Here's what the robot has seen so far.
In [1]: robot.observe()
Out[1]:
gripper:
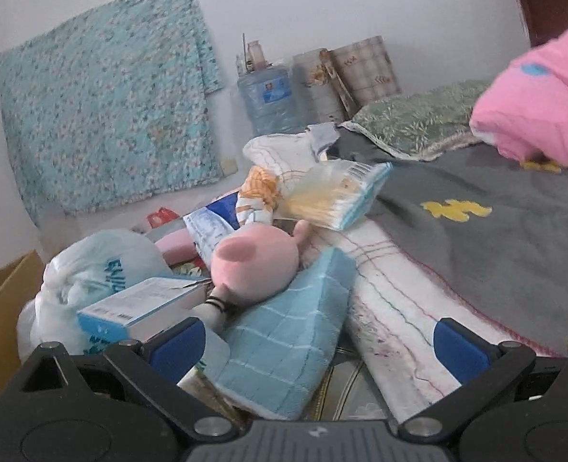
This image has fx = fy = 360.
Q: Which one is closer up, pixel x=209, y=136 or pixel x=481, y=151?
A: pixel x=481, y=151
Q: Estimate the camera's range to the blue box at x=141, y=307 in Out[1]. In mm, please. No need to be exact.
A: 298
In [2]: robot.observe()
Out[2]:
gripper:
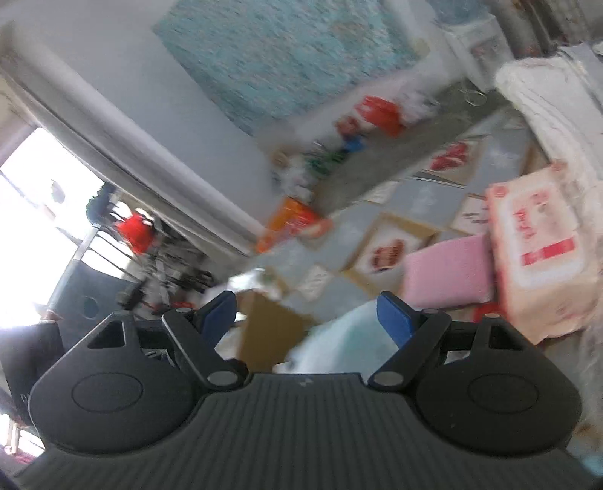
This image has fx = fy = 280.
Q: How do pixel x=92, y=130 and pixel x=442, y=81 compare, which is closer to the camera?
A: pixel x=442, y=81
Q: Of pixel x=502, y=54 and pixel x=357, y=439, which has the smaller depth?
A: pixel x=357, y=439
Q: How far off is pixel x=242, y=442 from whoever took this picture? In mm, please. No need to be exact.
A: 38
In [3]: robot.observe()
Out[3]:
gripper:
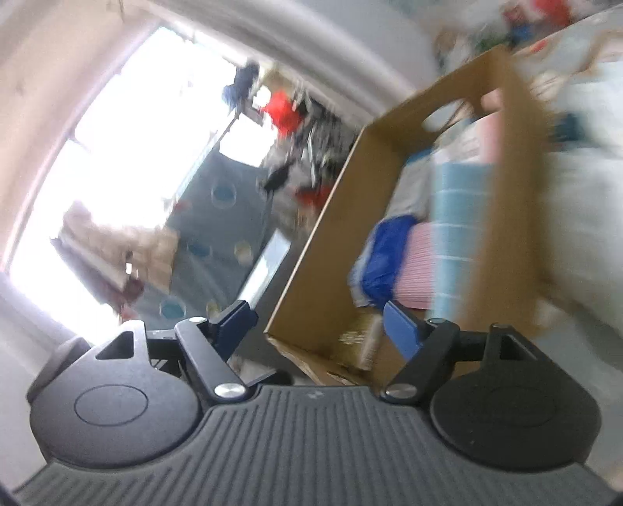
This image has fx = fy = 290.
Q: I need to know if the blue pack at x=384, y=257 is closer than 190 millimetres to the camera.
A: No.
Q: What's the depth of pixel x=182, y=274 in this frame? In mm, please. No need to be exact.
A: 2486
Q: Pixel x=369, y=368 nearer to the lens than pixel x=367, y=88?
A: Yes.
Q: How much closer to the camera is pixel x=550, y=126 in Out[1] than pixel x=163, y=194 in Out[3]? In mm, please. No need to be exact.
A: 2001
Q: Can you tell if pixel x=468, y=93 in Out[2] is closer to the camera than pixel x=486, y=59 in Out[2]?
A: No.
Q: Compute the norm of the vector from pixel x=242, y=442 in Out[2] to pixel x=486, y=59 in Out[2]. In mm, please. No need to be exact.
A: 1539
